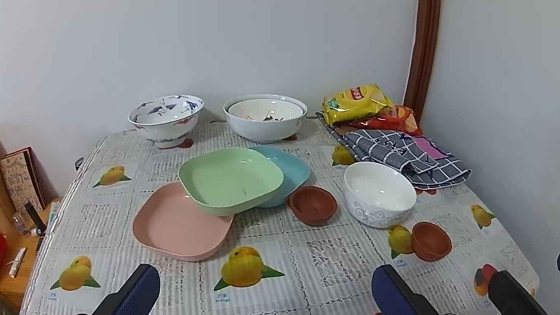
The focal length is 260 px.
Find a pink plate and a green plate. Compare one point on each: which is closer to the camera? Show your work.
Pink plate: at (170, 224), depth ≈ 35.6 cm
Green plate: at (232, 180), depth ≈ 39.4 cm
Comparison: 35.6 < 39.4
Closer to the camera: pink plate
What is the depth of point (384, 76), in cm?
68.3
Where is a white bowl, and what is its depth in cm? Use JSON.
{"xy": [379, 196], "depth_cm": 39.5}
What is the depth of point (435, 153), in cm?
50.2
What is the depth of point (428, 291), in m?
0.277
